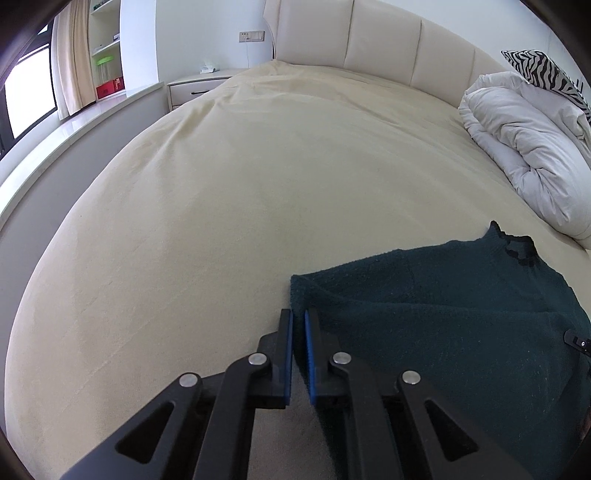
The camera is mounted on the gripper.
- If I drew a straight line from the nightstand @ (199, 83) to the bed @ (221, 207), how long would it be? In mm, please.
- It comes to 1367 mm.
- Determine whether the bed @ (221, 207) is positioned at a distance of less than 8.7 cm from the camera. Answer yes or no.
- no
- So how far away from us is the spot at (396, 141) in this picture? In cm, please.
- It's roughly 29.4 cm from the lens.
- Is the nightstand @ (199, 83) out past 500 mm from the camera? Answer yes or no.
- yes
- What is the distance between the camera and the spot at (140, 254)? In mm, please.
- 129 mm from the camera.
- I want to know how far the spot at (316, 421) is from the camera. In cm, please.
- I'd say 8.6 cm.
